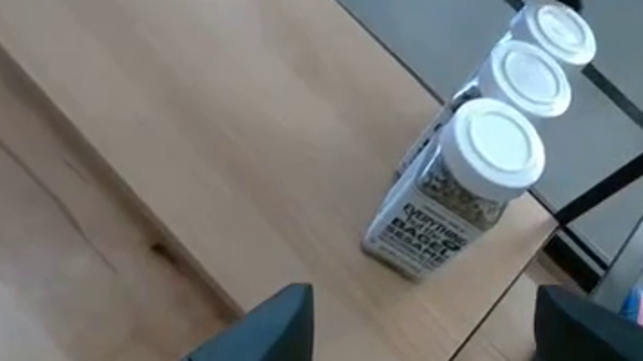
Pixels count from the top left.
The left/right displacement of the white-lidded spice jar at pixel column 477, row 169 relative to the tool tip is 3 centimeters right.
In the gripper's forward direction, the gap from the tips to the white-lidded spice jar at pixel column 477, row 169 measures 13 centimeters.
